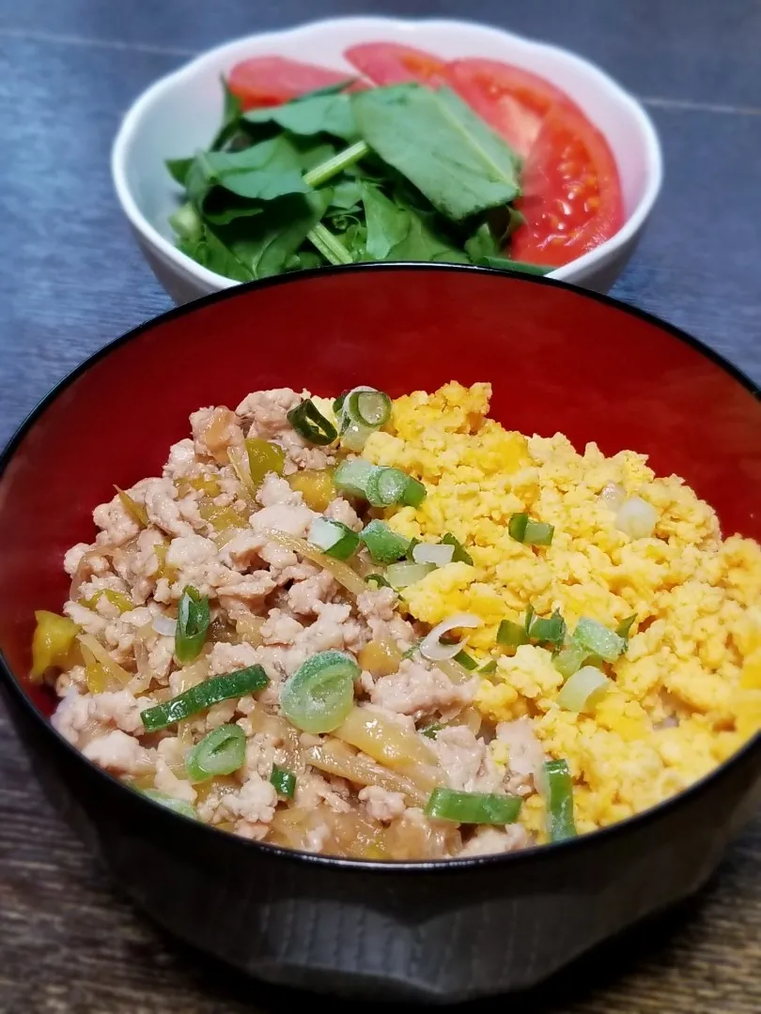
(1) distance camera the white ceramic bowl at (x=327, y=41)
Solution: 41 centimeters.
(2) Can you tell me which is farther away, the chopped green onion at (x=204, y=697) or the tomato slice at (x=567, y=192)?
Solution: The tomato slice.
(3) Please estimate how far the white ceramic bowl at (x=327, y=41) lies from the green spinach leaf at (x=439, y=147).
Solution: 6 centimeters.
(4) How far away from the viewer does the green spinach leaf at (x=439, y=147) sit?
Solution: 37 centimeters.
